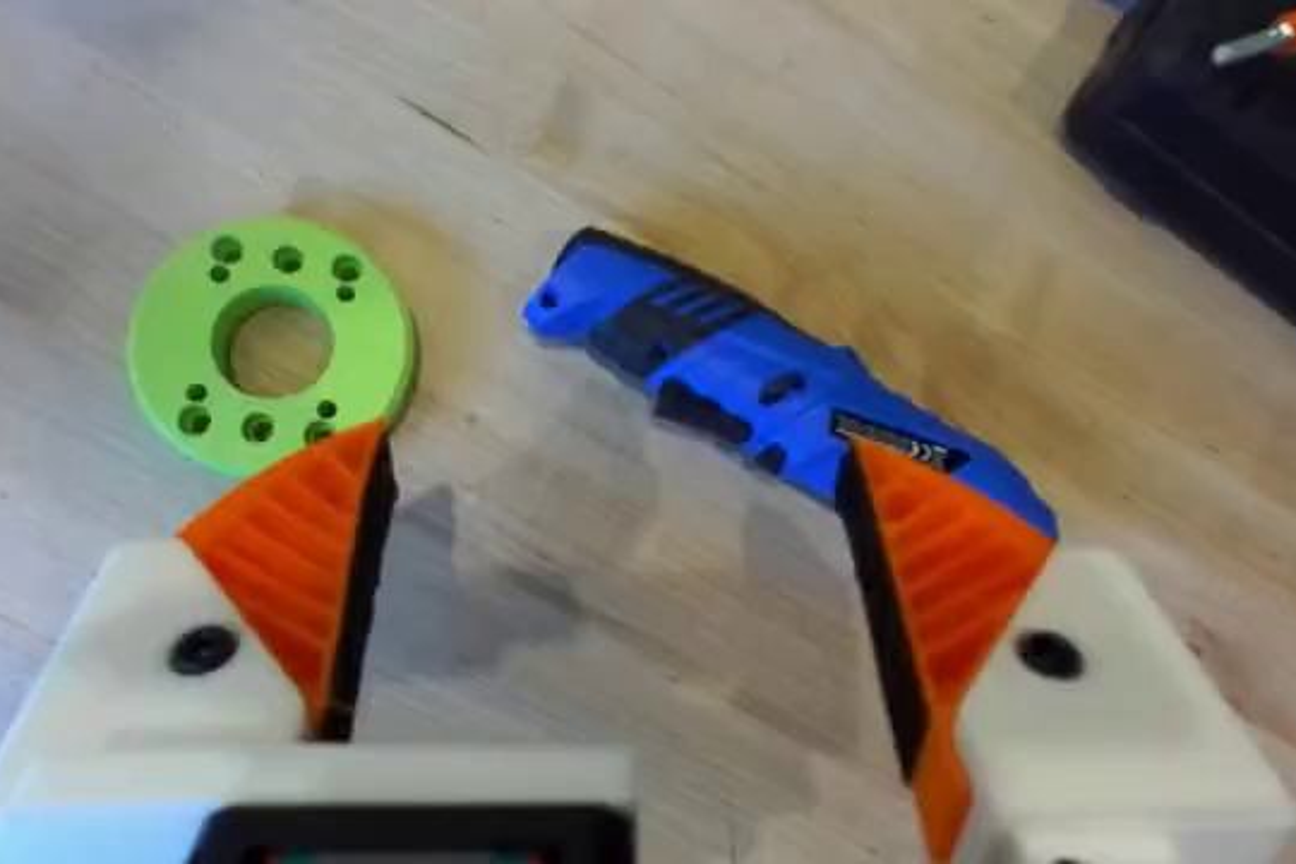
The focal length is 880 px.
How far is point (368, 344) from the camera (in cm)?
29.4
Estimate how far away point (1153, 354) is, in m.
0.376
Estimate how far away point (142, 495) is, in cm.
28.9
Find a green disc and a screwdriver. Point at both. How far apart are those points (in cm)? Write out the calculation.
Green disc: at (265, 262), depth ≈ 29.2 cm
Screwdriver: at (1280, 37), depth ≈ 30.1 cm
Difference across the image ≈ 35.4 cm
Depth difference = 30.1 - 29.2 = 0.9 cm
Straight-line distance = √(difference across the image² + depth difference²) = √(35.4² + 0.9²) = 35.4 cm
